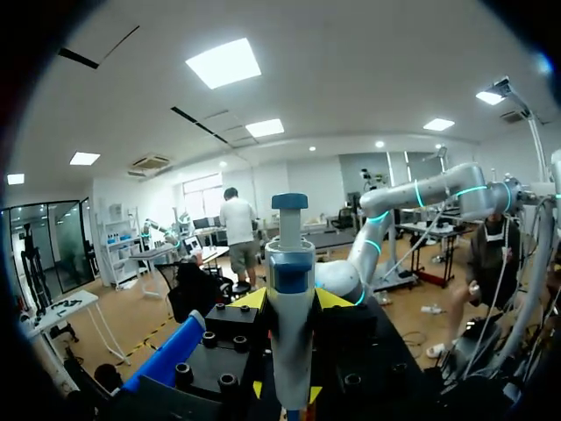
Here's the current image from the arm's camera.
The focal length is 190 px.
**Question:** If I'm looking through this camera, how far away is the surface at <416, 94>, in feet? Answer in a sentence.
**Answer:** The distance between the lens and the surface at <416, 94> is 5.8 ft.

**Question:** Say the depth of the surface at <406, 301>. Answer in feet. Answer in a sentence.
**Answer:** In this image, the depth of the surface at <406, 301> is roughly 5.6 ft.

**Question:** the surface at <159, 276> or the surface at <205, 174> nearer to camera
Answer in a sentence.
**Answer:** In this photo, of the surface at <159, 276> and the surface at <205, 174>, the one closer to the camera is the surface at <159, 276>.

**Question:** The surface at <416, 94> and the surface at <406, 301>: distance, in feet? Answer in a sentence.
**Answer:** The actual distance between the surface at <416, 94> and the surface at <406, 301> is close to 9.3 ft.

**Question:** Can you tell how far the surface at <344, 193> is from the camera, in feet? Answer in a sentence.
**Answer:** The estimated depth of the surface at <344, 193> from the camera is 17.4 ft.

**Question:** Would you say the surface at <318, 112> sits under 4 ft away from the camera? Return a boolean.
**Answer:** false

**Question:** How far from the camera would you say the surface at <186, 203> is, in feet? Answer in a sentence.
**Answer:** Measured from the camera, the surface at <186, 203> is 18.7 ft away.

